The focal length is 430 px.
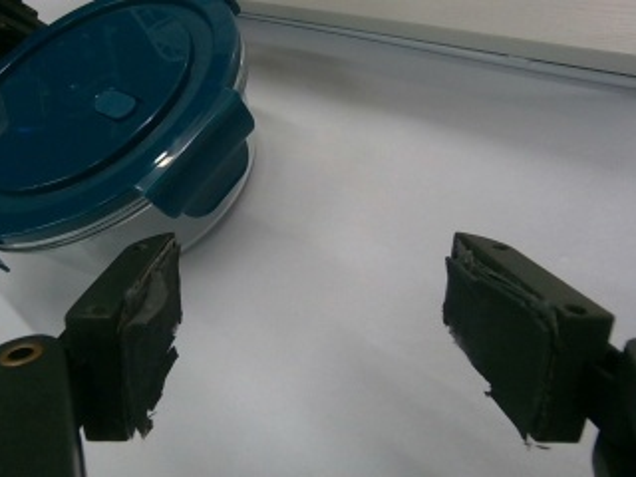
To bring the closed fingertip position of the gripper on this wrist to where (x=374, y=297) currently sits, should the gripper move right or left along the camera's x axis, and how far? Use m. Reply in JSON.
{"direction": "right", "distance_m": 0.024}

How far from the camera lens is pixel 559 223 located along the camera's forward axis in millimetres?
169

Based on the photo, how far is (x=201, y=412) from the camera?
16.4 cm

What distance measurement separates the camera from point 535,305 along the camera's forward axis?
7.6 centimetres

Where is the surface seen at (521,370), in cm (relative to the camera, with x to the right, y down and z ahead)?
(3.6, 2.4, 8.0)

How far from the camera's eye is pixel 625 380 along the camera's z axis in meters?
0.07

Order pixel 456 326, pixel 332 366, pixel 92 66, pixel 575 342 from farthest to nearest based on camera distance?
pixel 92 66 > pixel 332 366 > pixel 456 326 > pixel 575 342

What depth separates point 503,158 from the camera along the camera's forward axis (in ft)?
0.62

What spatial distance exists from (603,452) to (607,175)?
134 mm

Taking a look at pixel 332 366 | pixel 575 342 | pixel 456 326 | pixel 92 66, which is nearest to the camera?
pixel 575 342

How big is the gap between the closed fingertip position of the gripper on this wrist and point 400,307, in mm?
66

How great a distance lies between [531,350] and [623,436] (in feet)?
0.05

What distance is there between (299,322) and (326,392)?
3.0cm

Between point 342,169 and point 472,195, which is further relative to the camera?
point 342,169

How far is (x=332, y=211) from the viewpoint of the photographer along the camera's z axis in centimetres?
19.8

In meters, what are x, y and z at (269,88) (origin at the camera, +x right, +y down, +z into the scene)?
(-0.029, -0.089, 0.254)

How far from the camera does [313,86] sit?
245mm

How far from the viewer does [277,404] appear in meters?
0.16

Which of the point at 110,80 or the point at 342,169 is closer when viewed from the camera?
the point at 110,80

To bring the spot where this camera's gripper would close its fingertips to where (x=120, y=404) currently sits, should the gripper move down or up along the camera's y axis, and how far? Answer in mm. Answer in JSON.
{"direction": "down", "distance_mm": 19}

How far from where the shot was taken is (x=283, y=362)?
0.17 m

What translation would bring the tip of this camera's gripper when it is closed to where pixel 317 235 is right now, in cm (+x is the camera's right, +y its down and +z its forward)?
(0.1, -1.0, 8.1)

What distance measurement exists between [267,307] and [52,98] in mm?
131

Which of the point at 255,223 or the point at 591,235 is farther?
the point at 255,223

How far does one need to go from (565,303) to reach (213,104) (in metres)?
0.12

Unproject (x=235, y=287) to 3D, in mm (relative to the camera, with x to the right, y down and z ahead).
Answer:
(-37, 22, 190)

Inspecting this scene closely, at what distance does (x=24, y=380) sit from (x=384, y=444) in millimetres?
117
